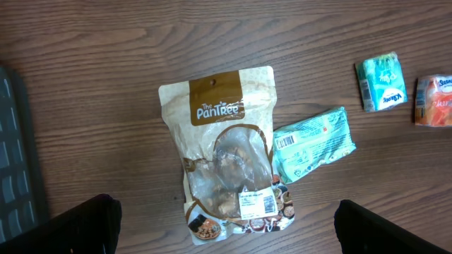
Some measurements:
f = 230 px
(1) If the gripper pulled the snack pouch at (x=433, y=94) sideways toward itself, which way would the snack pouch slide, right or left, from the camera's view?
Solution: Left.
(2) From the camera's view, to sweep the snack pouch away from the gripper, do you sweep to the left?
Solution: No.
